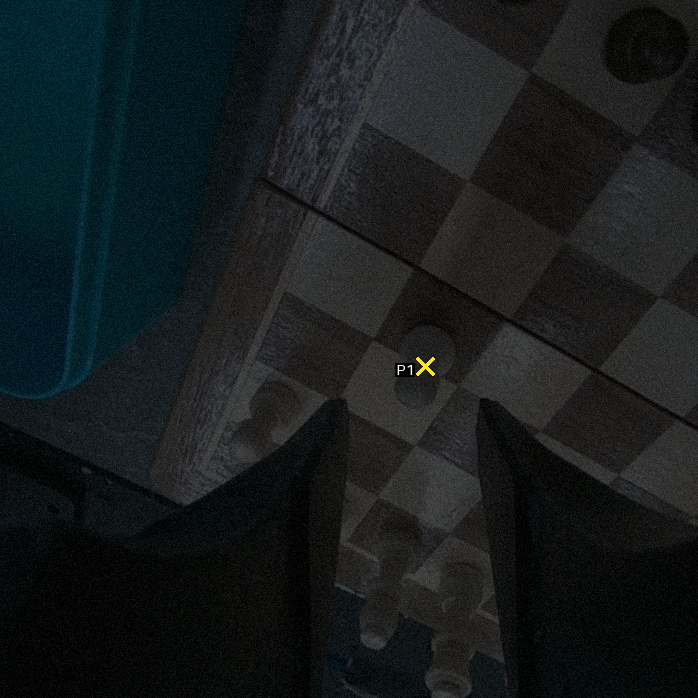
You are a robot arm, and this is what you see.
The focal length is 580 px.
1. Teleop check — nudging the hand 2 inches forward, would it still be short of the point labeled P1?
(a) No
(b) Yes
a
